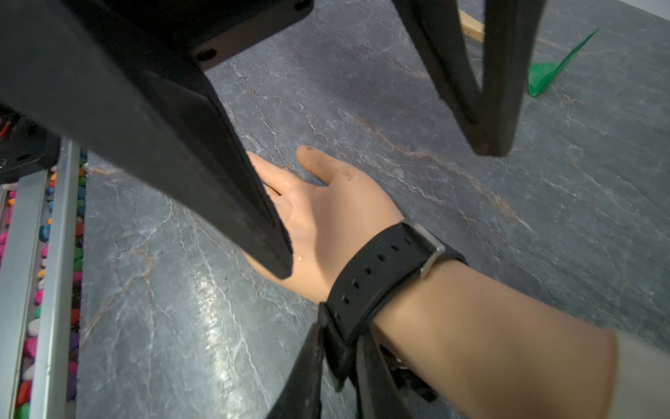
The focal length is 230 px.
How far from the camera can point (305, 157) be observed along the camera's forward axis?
0.184 m

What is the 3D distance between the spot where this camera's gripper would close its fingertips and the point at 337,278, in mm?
22

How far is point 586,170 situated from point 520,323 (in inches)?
7.90

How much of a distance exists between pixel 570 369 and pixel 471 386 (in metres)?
0.029

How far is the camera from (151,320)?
0.151 m

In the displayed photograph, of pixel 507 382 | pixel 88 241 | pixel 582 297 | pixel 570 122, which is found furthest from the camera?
pixel 570 122

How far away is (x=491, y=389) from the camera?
79mm

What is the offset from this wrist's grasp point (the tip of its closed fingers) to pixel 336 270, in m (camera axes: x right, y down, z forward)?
(-0.001, -0.021, 0.018)

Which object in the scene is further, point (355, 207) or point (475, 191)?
point (475, 191)

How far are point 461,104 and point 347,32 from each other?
305 millimetres

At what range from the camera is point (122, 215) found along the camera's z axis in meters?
0.189

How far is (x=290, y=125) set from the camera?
0.768ft

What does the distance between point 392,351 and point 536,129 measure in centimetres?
24.3

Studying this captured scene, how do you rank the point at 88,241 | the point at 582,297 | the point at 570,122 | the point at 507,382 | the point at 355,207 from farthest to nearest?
the point at 570,122 → the point at 88,241 → the point at 582,297 → the point at 355,207 → the point at 507,382

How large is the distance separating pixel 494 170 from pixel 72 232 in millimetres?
347

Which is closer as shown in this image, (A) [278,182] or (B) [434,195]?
(A) [278,182]

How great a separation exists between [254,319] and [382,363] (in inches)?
4.14

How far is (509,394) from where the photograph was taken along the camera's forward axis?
76 mm

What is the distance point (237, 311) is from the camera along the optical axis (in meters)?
0.152

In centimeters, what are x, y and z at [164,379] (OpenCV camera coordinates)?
(-10.0, 9.5, 13.6)

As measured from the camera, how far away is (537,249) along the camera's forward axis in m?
0.168

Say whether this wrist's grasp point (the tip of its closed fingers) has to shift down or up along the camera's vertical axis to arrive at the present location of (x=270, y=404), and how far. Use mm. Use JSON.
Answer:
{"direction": "down", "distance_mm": 52}

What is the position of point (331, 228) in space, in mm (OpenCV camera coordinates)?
(-3, 12, 126)

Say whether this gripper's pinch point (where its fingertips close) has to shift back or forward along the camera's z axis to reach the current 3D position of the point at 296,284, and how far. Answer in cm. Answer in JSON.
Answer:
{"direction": "forward", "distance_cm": 3.1}

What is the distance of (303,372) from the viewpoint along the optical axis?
68 millimetres

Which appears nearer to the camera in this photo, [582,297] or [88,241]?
[582,297]

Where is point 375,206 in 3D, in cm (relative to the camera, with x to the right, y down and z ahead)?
(2.0, 0.1, 12.2)
